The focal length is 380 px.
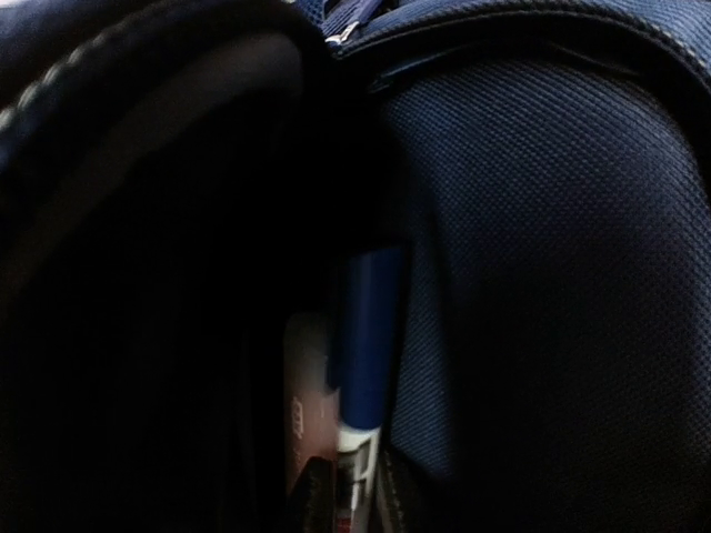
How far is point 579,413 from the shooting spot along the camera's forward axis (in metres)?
0.060

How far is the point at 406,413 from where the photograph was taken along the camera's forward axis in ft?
0.269

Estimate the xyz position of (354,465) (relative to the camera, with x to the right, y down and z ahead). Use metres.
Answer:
(0.002, 0.048, 0.084)

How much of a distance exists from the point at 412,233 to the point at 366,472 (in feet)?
0.191

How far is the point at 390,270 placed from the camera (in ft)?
0.246

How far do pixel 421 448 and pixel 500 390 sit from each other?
2.3 centimetres

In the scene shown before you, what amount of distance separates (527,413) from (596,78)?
0.068m

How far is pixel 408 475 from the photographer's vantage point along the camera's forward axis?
0.260ft

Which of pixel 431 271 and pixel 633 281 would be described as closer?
pixel 633 281

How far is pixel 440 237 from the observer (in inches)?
3.01

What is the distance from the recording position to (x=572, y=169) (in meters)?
0.061

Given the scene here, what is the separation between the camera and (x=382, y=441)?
8.6 cm

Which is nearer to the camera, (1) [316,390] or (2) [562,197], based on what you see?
(2) [562,197]

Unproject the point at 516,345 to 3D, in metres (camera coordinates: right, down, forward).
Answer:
(0.033, 0.015, 0.069)

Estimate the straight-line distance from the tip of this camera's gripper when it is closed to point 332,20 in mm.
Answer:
148

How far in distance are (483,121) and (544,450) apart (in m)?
0.069

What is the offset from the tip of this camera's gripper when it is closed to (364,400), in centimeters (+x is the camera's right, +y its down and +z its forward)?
(0.2, -2.5, -1.2)

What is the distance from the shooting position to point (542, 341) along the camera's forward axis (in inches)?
2.57

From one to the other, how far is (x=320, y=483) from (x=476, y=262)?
0.059 meters

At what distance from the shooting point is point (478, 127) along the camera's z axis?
7.3cm

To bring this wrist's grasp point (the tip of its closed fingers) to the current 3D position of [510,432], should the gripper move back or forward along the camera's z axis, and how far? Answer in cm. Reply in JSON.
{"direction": "back", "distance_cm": 2.4}

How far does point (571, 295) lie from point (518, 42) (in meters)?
0.052

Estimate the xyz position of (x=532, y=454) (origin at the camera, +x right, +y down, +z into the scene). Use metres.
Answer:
(0.038, 0.038, 0.065)

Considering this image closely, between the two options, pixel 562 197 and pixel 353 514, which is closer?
pixel 562 197
